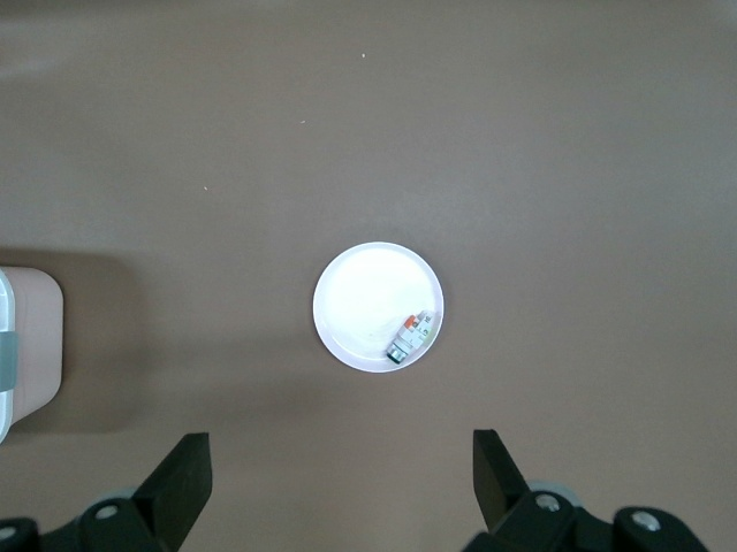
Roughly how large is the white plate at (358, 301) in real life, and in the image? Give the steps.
Real size ≈ 18.6 cm
Edges: (312, 307), (443, 307)
Apparent size = 443 − 312 = 131 px
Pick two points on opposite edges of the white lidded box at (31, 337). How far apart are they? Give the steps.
Real size ≈ 18.8 cm
Edges: (31, 268), (31, 413)
Apparent size = 413 − 268 = 145 px
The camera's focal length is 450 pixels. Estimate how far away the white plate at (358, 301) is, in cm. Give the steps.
Distance = focal length × real size / apparent size = 450 × 18.6 / 131 = 63.9 cm
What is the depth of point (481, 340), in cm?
65.4
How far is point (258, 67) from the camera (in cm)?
62.9
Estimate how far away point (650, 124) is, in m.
0.655
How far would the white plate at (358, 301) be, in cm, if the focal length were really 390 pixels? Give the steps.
Distance = focal length × real size / apparent size = 390 × 18.6 / 131 = 55.4 cm
